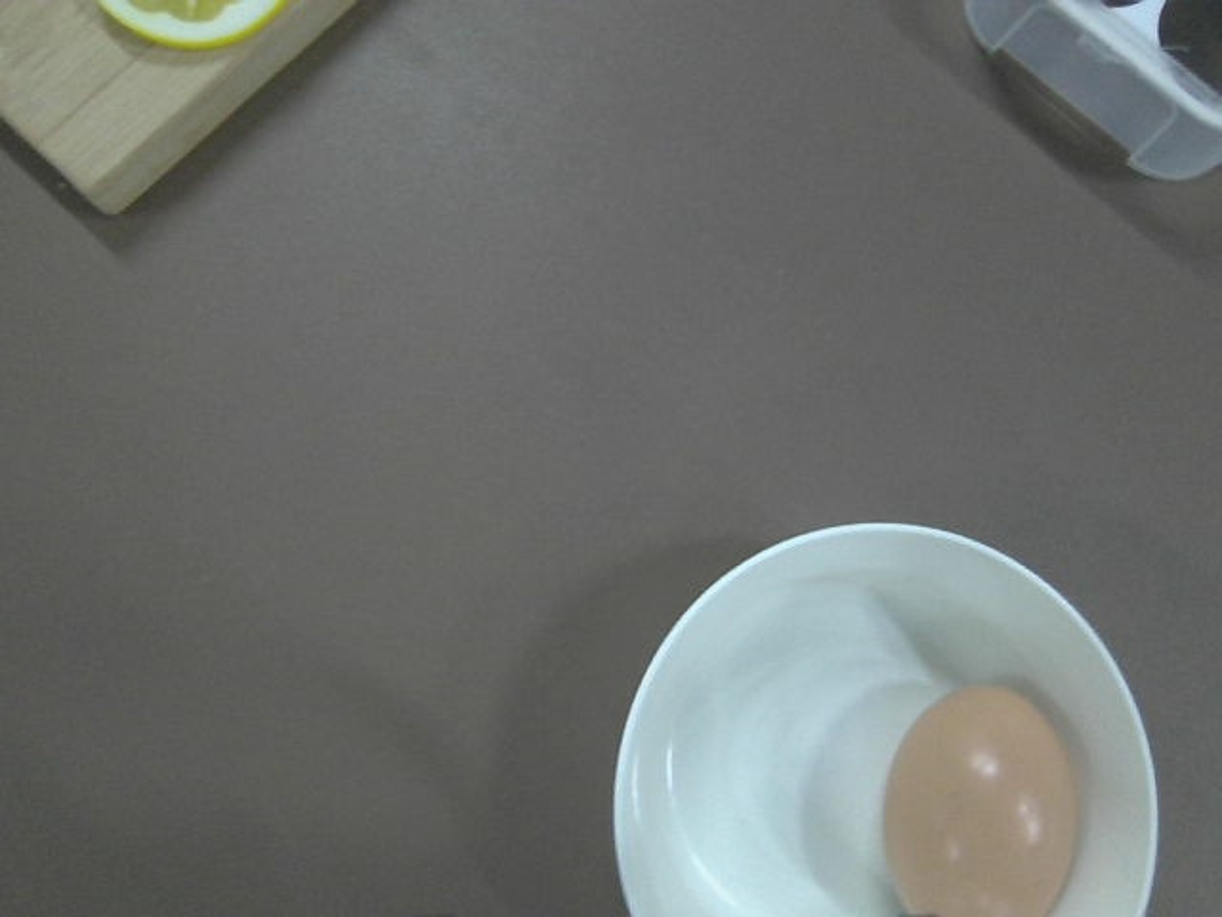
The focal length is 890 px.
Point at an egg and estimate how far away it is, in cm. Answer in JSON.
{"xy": [982, 791], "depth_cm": 20.5}
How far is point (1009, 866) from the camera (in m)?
0.200
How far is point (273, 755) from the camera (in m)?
0.230
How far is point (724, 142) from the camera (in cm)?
26.4
